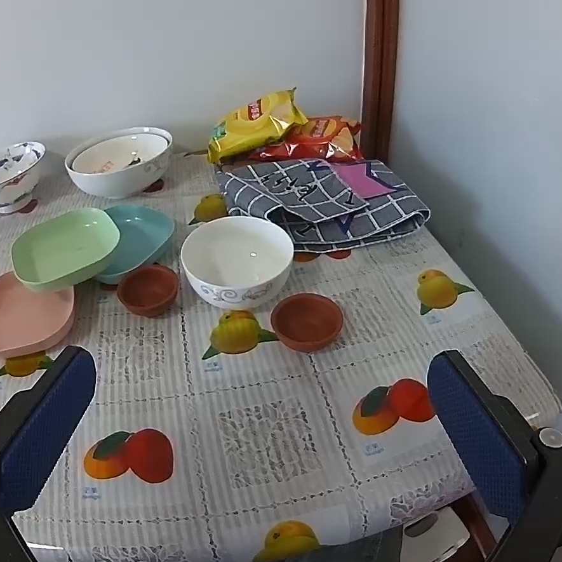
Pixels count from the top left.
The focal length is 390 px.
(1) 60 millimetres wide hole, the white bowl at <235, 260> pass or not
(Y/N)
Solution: N.
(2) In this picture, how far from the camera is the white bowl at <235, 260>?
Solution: 470 millimetres.
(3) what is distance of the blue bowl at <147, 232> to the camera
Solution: 547 millimetres.
